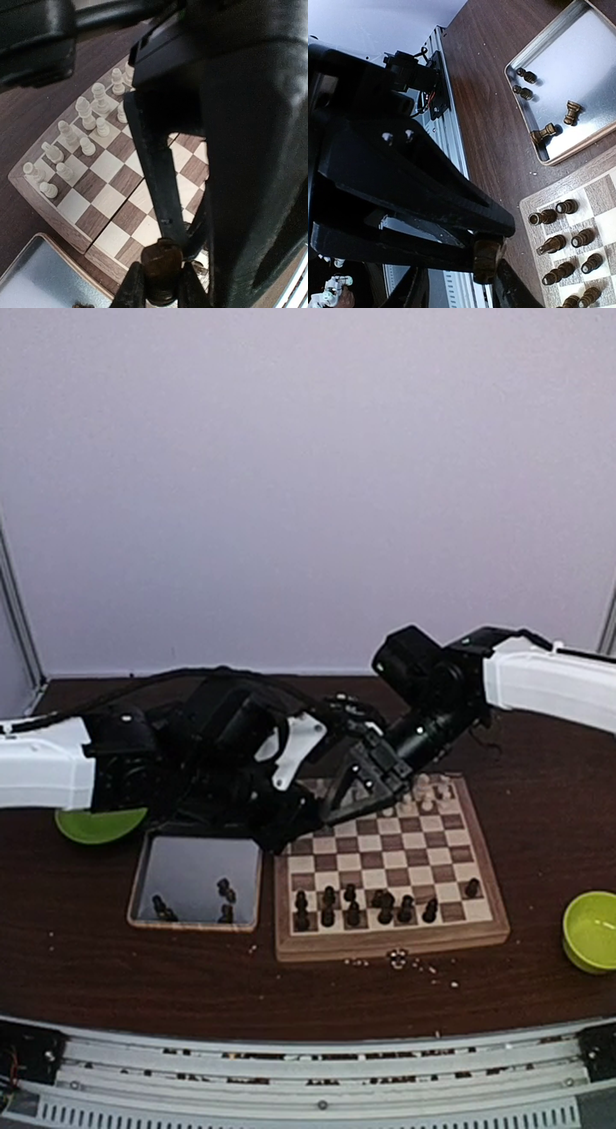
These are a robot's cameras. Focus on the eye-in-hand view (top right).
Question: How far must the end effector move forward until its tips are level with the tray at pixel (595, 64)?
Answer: 16.7 cm

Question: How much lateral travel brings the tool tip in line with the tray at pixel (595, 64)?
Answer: right by 15.9 cm

